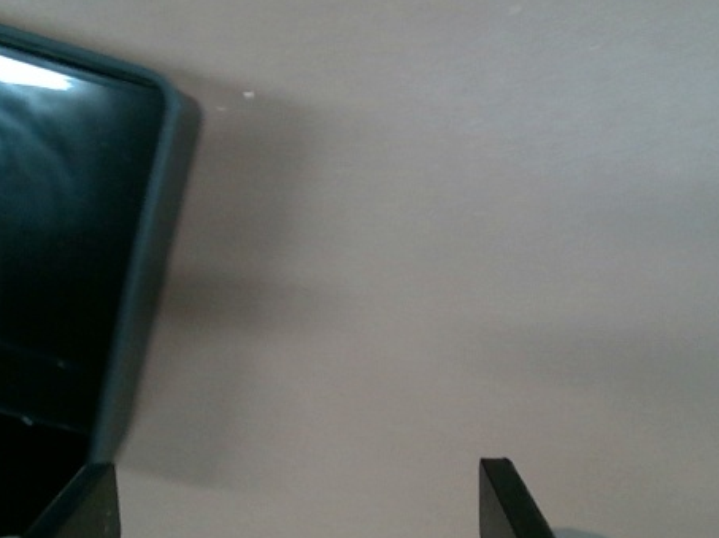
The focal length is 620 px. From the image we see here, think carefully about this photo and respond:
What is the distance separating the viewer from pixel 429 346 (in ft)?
1.24

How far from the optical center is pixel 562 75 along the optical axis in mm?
341

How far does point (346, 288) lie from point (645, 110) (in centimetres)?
19.8

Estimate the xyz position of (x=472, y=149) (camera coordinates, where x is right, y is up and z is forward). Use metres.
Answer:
(0.064, 0.068, 0.350)

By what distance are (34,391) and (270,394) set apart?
0.15 metres

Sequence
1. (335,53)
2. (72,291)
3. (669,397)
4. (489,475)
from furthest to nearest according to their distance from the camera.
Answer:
(669,397) → (72,291) → (335,53) → (489,475)

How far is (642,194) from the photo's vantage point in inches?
14.13

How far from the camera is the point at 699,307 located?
0.38 meters

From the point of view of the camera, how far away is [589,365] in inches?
15.12

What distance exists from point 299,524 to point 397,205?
0.719 feet

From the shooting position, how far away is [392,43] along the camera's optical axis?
334mm

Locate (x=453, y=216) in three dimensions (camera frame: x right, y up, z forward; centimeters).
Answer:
(5.4, 3.1, 35.9)

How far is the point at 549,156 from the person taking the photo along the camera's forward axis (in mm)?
352

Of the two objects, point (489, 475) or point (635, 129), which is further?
point (635, 129)

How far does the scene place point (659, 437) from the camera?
0.40m

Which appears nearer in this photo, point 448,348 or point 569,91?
point 569,91

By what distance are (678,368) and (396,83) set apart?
9.70 inches

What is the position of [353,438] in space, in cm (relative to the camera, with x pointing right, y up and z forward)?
(-0.4, -10.7, 39.2)

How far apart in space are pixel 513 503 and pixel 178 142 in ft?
0.92

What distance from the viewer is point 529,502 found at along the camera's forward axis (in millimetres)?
129

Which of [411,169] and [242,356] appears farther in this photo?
[242,356]

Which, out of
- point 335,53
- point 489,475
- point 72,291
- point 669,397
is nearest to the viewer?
point 489,475

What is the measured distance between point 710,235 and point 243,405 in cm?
29.9
